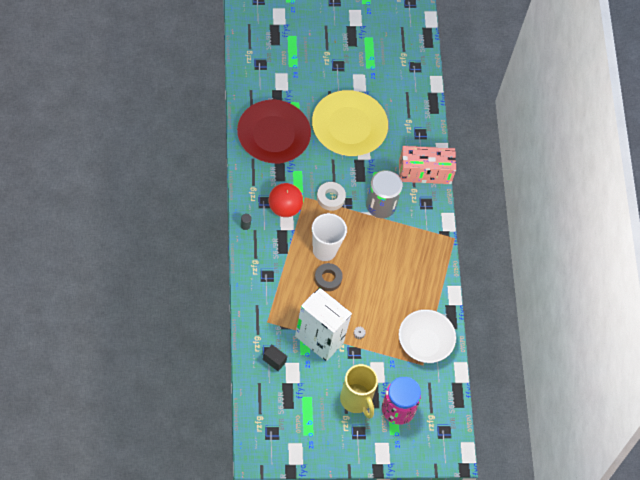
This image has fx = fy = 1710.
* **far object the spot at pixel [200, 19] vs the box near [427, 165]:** The spot at pixel [200, 19].
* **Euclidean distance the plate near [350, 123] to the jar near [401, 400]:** 78 centimeters.
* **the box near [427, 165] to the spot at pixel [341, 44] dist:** 43 centimeters.
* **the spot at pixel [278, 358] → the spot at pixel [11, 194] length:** 119 centimeters.
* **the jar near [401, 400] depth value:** 374 centimeters.
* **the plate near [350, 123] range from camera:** 417 centimeters.
